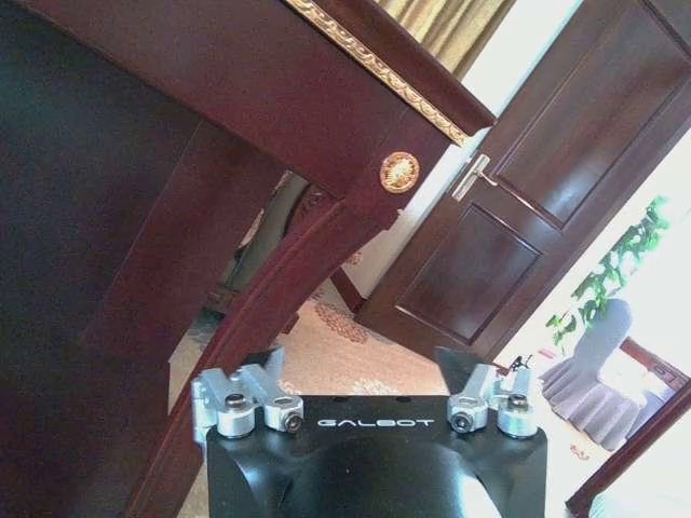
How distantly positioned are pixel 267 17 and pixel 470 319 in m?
2.13

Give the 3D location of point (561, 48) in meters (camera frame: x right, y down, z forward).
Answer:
(0.949, -0.916, 1.795)

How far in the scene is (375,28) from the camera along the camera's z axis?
0.35m

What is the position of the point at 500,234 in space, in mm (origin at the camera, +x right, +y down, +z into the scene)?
(788, -132, 2081)

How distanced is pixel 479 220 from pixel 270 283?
1.71 meters

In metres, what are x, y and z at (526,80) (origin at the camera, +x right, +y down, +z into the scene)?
(0.812, -0.793, 1.835)

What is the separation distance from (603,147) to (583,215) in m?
0.34

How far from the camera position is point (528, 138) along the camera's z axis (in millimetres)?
1924

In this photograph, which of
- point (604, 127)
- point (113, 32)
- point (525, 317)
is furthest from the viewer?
point (525, 317)

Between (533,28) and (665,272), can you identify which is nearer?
(533,28)

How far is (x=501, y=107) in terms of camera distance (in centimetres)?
193.7

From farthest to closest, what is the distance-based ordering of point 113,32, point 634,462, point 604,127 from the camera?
1. point 604,127
2. point 634,462
3. point 113,32

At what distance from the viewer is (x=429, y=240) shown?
203.1 centimetres

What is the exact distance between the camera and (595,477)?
5.622ft

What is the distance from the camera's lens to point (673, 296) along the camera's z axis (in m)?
2.75

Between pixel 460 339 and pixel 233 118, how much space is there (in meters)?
2.14

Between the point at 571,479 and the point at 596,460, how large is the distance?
0.64 m

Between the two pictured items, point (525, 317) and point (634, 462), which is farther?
point (525, 317)

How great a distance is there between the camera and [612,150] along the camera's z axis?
2034 millimetres

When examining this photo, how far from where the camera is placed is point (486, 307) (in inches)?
88.20

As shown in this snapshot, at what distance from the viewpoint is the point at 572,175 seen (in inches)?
80.20

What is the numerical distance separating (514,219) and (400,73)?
1.87m
